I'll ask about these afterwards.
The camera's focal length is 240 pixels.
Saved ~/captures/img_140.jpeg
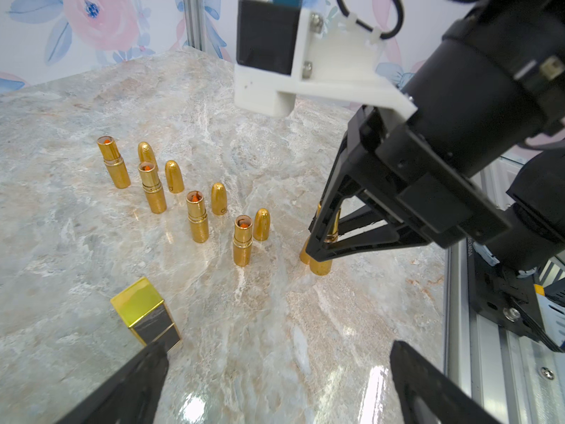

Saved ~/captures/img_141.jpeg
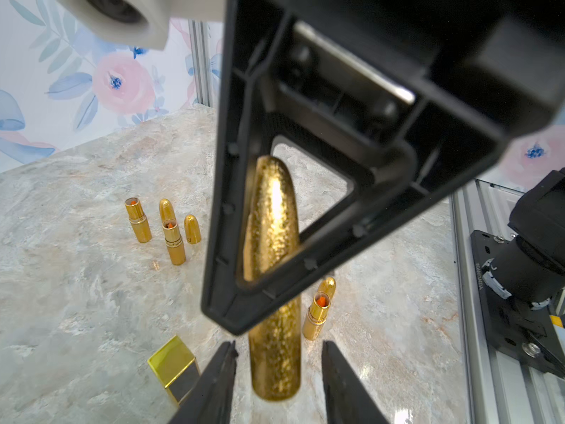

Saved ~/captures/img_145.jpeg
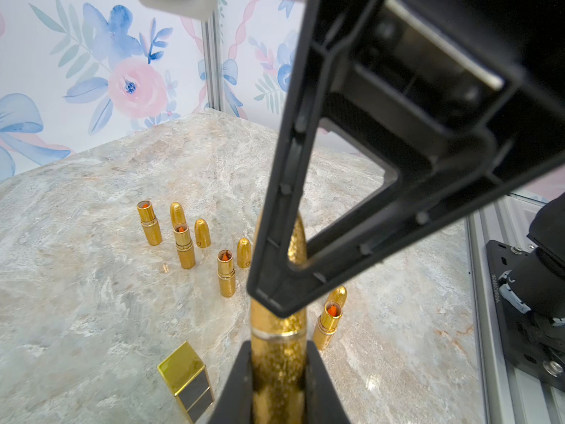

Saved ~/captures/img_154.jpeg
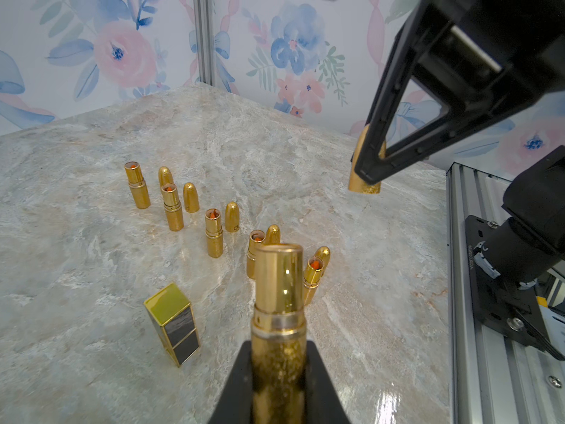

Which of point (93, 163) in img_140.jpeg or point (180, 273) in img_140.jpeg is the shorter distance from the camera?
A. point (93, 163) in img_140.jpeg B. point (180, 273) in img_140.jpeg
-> B.
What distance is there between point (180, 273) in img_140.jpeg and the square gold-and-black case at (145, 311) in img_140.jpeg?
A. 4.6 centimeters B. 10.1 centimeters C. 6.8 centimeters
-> B.
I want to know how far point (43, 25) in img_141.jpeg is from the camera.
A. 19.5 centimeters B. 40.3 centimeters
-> B.
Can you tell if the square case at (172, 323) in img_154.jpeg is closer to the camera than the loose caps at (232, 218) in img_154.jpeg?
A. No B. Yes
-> B.
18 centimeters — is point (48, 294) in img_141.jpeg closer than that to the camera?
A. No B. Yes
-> A.
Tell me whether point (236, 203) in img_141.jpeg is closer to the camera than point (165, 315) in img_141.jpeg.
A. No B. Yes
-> B.
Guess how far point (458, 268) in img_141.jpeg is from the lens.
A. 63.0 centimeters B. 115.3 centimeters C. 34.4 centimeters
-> C.
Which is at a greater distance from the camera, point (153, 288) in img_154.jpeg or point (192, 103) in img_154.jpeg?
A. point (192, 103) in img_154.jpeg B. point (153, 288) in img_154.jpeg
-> A.
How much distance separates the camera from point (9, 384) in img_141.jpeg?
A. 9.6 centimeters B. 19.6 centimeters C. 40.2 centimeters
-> B.
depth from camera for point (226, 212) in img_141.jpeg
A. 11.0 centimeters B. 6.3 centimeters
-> B.
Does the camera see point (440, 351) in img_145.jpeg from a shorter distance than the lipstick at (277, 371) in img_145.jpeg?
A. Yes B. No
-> B.
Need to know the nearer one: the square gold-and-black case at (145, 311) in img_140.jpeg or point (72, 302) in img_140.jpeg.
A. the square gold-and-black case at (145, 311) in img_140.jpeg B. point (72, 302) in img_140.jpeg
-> A.
